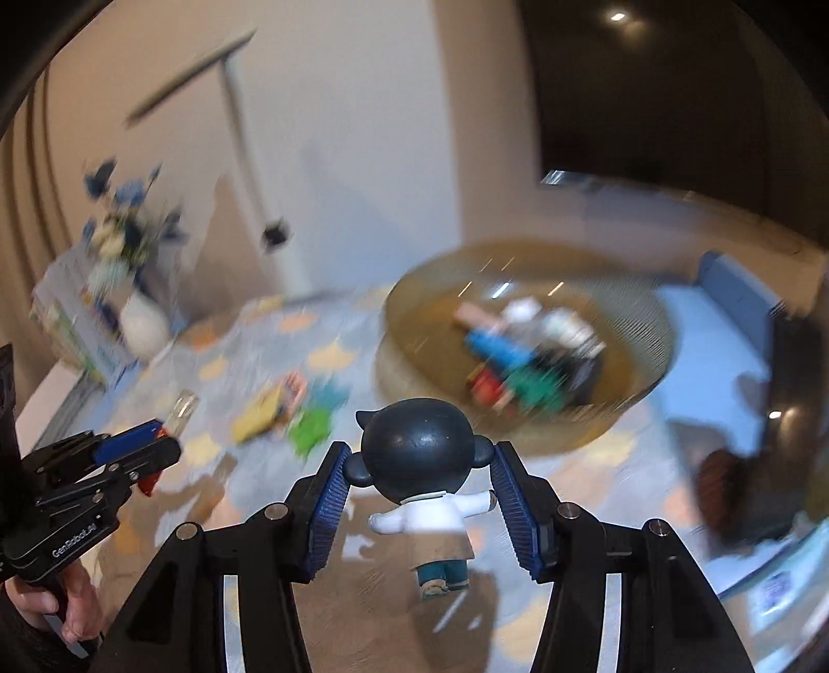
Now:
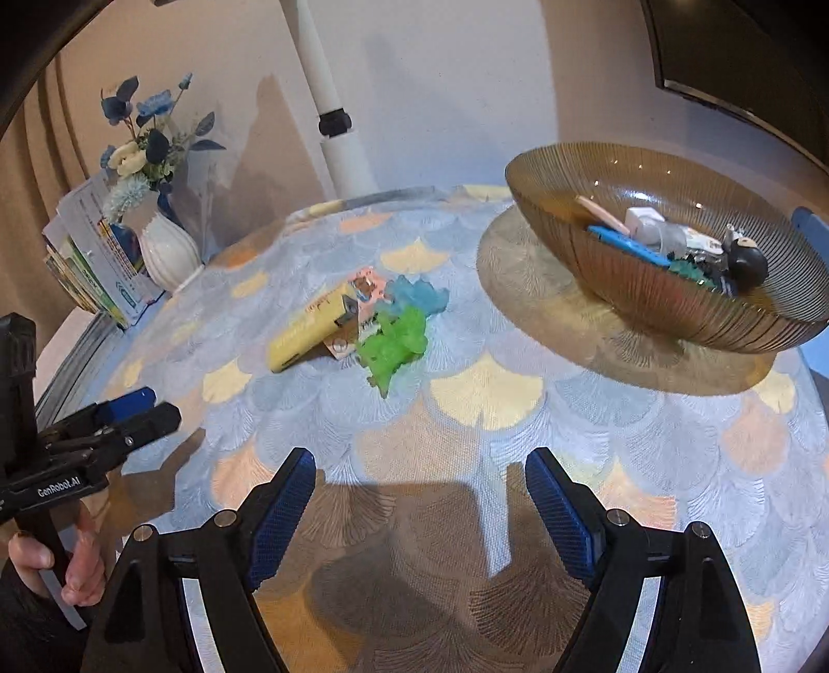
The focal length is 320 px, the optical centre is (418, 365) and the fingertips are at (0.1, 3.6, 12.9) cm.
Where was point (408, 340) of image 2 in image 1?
[315, 430]
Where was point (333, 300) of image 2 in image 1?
[273, 395]
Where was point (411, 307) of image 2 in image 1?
[320, 404]
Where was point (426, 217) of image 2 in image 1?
[343, 318]
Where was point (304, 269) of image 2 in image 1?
[254, 362]
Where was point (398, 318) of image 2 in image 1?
[310, 414]
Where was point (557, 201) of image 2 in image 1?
[441, 308]
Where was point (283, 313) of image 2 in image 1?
[240, 400]
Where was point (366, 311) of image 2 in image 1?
[293, 406]
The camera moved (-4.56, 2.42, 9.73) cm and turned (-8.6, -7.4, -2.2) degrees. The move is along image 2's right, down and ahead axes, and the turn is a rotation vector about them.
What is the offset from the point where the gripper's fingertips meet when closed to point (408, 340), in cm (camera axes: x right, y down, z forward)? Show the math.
Match in image 1: (315, 430)
Lens distortion: too large to triangulate
Depth: about 17.2 cm
Right of the camera = (x - centre x) * depth / focal length = (408 - 418) * 17.2 / 320 = -0.5 cm
Down from the camera = (y - centre y) * depth / focal length = (340 - 365) * 17.2 / 320 = -1.3 cm
Offset = (right, down, depth) - fingertips = (-0.5, -1.3, 17.2) - (0.1, 3.6, 12.9) = (-0.6, -4.9, 4.3) cm
Between the fingers? no
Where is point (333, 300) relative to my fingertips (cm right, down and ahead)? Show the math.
Match in image 1: (273, 395)
Lens distortion: too large to triangulate
Depth: about 17.6 cm
Right of the camera: about -4.8 cm
Down from the camera: about -3.8 cm
Offset = (right, down, depth) - fingertips = (-4.8, -3.8, 17.6) - (0.1, 3.6, 12.9) = (-4.9, -7.4, 4.7) cm
Between the fingers? no
